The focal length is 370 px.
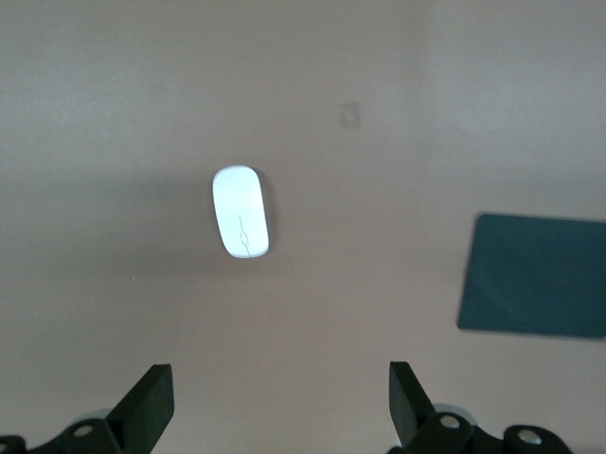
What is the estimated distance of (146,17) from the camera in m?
0.403

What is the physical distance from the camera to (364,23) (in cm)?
39.9

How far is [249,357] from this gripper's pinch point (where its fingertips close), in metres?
0.371

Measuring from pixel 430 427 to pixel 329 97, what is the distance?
381 millimetres

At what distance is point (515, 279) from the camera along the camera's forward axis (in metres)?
0.472

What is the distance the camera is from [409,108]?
421mm

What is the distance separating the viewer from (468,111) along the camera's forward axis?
42.0 centimetres

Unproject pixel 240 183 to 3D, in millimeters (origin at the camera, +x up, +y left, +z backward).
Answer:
(58, 78, -443)

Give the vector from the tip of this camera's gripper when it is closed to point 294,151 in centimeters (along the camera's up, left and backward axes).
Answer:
(15.7, 0.3, -27.3)

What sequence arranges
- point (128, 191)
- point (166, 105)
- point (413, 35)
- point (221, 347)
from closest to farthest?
point (413, 35) → point (166, 105) → point (128, 191) → point (221, 347)

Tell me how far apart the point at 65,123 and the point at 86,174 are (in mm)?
63

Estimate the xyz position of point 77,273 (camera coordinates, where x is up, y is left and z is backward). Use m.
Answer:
(-0.057, 0.305, -0.485)

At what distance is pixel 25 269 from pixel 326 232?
0.404m

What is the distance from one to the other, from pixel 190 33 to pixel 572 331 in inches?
23.98

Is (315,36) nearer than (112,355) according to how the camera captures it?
Yes

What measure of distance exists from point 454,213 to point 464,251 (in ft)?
0.172

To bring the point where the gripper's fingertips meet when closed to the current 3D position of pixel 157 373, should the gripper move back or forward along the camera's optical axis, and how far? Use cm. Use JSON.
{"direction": "back", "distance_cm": 2.6}

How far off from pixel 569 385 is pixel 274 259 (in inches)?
17.73

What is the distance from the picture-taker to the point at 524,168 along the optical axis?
17.15 inches

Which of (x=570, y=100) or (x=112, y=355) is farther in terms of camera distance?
(x=112, y=355)

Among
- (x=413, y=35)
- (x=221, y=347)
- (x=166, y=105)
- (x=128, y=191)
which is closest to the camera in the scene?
(x=413, y=35)

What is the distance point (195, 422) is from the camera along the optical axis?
53.9 centimetres

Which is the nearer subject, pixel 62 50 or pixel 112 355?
pixel 62 50

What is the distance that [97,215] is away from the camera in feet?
1.521

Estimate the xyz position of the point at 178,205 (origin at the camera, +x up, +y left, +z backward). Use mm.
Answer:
(32, 159, -458)

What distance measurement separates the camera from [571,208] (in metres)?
0.447

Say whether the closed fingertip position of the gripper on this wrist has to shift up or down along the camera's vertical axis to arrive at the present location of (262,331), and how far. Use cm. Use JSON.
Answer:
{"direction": "down", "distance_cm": 7.5}
